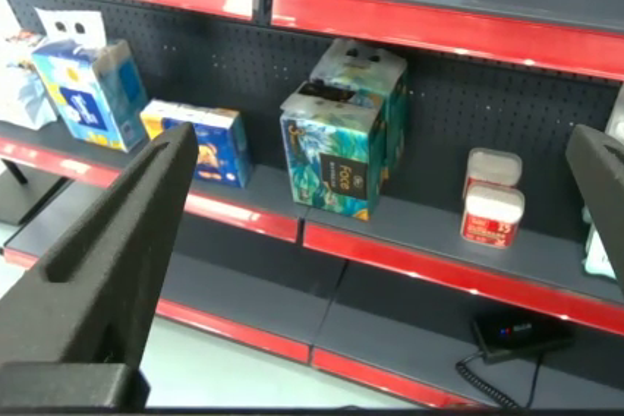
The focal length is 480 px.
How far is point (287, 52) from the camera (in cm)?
88.6
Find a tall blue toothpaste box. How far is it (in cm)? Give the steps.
Position in the image: (91, 79)
Endpoints: (76, 43), (119, 149)
Span in pixels = √((119 - 76)² + (149 - 43)²) = 114 px
True span ≈ 18.7 cm
Distance from the camera = focal length · true span / span in pixels = 480 · 18.7 / 114 = 78.7 cm
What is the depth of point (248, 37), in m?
0.893
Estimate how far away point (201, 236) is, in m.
1.134
